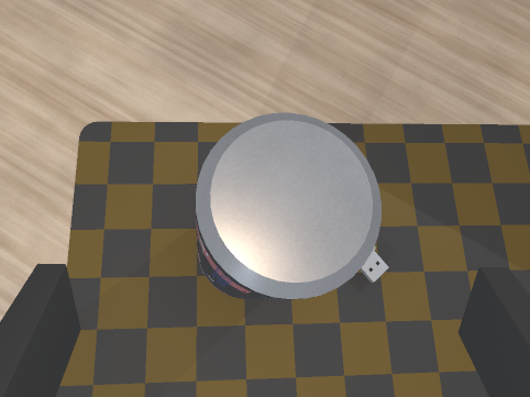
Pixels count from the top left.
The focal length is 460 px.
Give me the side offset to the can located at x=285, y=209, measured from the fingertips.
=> 0.006 m right to line up with the can located at x=285, y=209.
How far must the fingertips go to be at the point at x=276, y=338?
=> The point at x=276, y=338 is 0.164 m away.
